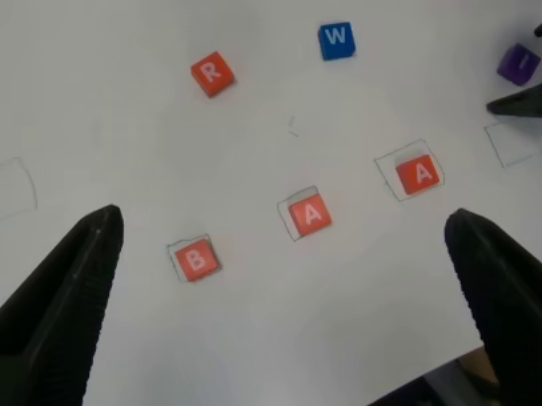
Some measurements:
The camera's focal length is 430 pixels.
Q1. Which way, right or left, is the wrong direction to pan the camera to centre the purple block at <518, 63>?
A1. Left

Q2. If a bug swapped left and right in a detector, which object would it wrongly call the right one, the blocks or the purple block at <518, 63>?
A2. The blocks

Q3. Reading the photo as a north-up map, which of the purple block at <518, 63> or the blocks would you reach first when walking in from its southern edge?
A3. The blocks

